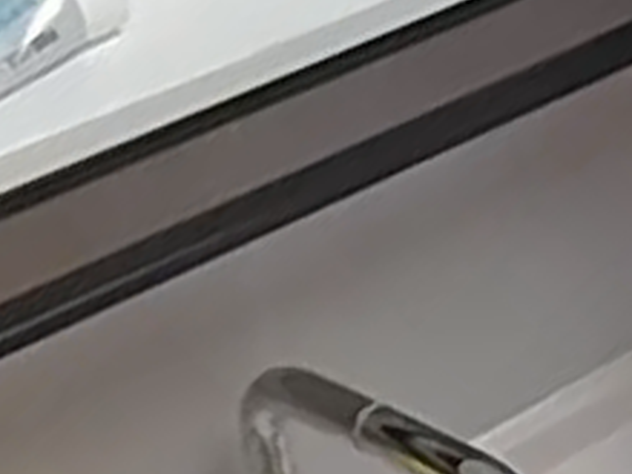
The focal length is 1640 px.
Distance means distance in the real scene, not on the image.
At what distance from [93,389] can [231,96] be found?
0.261 metres

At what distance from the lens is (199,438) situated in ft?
2.806

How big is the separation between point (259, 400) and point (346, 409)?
0.144 feet

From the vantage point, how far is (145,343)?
0.833 metres

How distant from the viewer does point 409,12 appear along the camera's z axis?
632 millimetres

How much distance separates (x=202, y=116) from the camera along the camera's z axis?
61.4 centimetres

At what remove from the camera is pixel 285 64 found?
0.620 m

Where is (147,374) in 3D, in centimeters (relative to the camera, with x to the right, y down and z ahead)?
(-8.4, 7.0, 83.7)

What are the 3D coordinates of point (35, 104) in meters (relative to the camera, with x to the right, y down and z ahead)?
(-0.109, -0.051, 0.655)

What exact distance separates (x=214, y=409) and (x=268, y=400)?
0.131 meters

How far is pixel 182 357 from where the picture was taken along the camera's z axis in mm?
851

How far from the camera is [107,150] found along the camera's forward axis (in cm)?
59.7

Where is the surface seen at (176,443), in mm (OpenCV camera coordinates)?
(-71, 106, 847)

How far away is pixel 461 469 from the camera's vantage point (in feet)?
2.187

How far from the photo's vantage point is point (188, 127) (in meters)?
0.614
